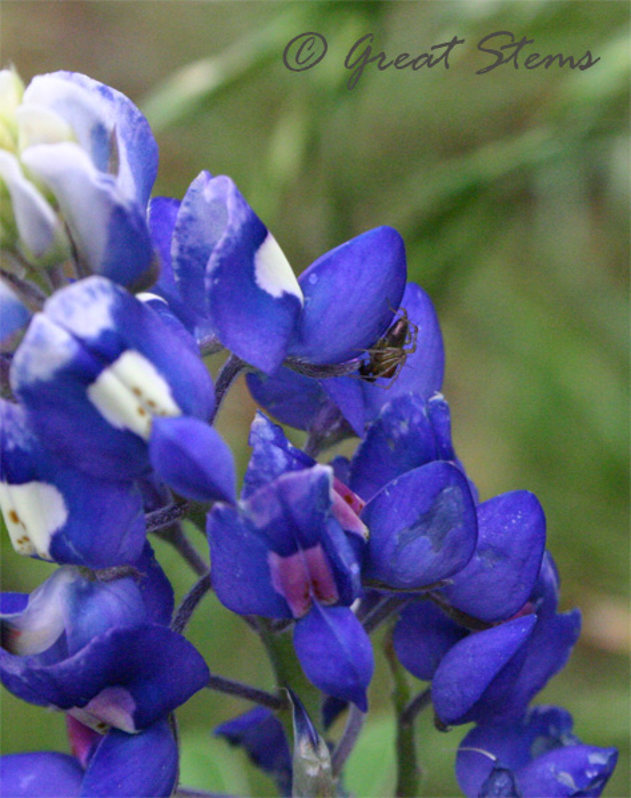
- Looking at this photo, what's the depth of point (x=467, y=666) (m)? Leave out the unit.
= 0.087
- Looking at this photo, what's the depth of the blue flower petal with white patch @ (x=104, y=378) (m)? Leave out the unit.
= 0.074
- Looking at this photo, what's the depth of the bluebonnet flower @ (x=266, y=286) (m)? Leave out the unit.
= 0.081
